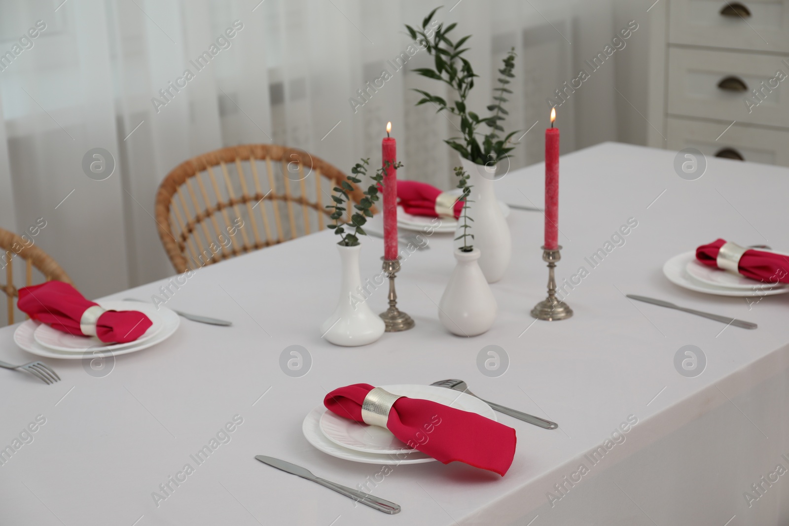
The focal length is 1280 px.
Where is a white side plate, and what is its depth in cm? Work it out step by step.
Position in the image: (40, 350)
Edge pixels: (17, 344), (174, 331)
Apparent size = sqrt((174 - 17)^2 + (344 - 331)^2) = 158 px
True size: about 23.3 cm
Depth = focal length * true size / apparent size = 1280 * 23.3 / 158 = 188.8 cm
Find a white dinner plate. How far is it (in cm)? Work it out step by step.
Position in the image: (386, 437)
Edge pixels: (326, 437), (479, 399)
Apparent size = sqrt((479 - 326)^2 + (437 - 399)^2) = 158 px
True size: about 19.3 cm
Depth = focal length * true size / apparent size = 1280 * 19.3 / 158 = 156.4 cm
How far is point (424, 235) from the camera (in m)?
2.34
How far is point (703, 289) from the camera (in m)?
1.96
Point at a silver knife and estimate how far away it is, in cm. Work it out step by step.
Position in the image: (332, 485)
Edge pixels: (256, 455), (398, 512)
Apparent size = sqrt((398 - 256)^2 + (512 - 455)^2) = 153 px
True size: about 17.5 cm
Depth = focal length * true size / apparent size = 1280 * 17.5 / 153 = 146.4 cm
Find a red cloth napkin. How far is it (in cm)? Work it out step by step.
Position in the image: (436, 429)
Edge pixels: (327, 394), (515, 453)
Apparent size = sqrt((515 - 327)^2 + (453 - 394)^2) = 197 px
True size: about 23.0 cm
Depth = focal length * true size / apparent size = 1280 * 23.0 / 197 = 149.4 cm
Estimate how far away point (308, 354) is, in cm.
182.2
